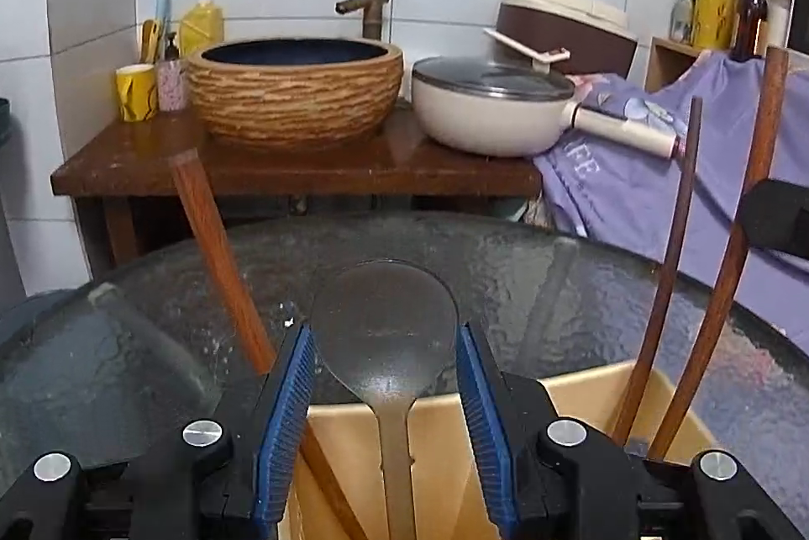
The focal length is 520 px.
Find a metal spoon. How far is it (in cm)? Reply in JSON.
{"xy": [386, 322], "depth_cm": 13.9}
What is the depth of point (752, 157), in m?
0.116
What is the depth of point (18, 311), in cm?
77.3
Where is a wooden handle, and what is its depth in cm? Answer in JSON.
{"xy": [777, 60], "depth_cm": 10.8}
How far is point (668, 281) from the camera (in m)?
0.172
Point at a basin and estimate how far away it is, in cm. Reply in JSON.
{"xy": [283, 91], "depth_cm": 72.8}
